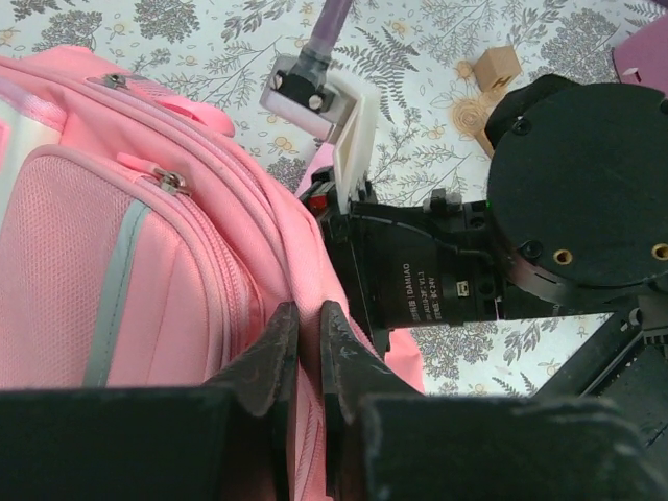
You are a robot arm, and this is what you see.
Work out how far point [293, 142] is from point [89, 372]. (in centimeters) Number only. 30.8
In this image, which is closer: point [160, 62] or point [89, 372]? point [89, 372]
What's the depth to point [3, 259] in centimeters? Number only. 15.8
